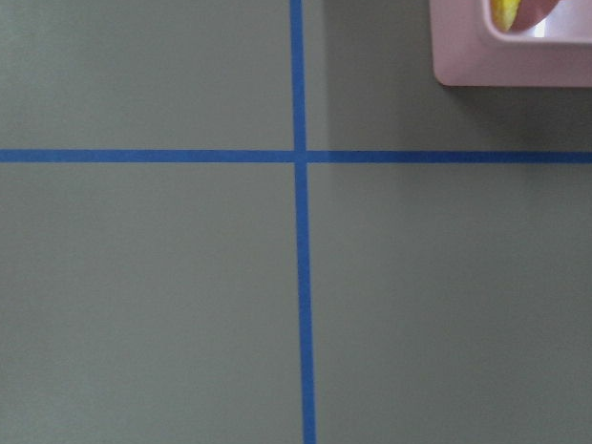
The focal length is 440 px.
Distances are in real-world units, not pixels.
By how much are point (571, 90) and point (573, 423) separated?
10.94 inches

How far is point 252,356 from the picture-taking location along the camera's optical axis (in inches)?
13.54

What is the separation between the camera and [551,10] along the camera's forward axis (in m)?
0.37

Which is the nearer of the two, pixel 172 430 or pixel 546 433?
pixel 172 430

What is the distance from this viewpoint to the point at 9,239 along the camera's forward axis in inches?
13.14

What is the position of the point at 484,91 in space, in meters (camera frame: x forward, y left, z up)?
(0.368, -0.156, 0.109)

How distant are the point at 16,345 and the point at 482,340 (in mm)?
361

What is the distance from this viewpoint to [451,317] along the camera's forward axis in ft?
1.17

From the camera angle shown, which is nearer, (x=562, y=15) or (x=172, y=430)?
(x=172, y=430)

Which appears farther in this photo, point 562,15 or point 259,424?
point 562,15

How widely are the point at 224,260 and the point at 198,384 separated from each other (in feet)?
0.32

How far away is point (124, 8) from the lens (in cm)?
34.7

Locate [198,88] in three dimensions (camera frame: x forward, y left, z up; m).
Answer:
(0.349, 0.077, 0.105)

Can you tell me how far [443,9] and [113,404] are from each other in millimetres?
386

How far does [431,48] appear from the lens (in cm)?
36.6

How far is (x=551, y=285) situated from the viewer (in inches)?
14.35

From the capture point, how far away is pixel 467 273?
360 mm

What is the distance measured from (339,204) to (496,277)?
0.14 metres

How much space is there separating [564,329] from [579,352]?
0.075 ft

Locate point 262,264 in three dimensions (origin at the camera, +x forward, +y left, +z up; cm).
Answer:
(34.7, 2.6, -3.4)

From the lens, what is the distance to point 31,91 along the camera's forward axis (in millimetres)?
339
